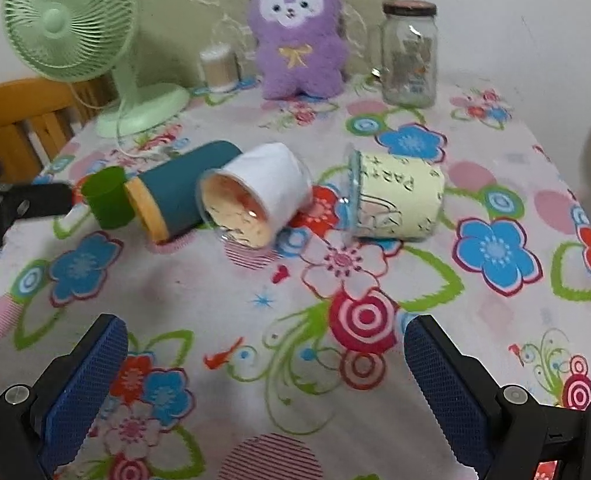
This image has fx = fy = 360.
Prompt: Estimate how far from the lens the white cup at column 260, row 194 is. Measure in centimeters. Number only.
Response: 24.9

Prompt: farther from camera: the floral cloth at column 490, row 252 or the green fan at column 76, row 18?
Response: green fan

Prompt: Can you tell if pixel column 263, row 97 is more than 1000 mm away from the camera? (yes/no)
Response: No.

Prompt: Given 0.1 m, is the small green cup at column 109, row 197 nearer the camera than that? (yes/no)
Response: No.

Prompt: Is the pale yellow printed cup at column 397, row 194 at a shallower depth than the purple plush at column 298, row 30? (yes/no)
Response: Yes.

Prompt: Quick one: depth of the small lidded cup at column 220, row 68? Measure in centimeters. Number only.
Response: 53.7

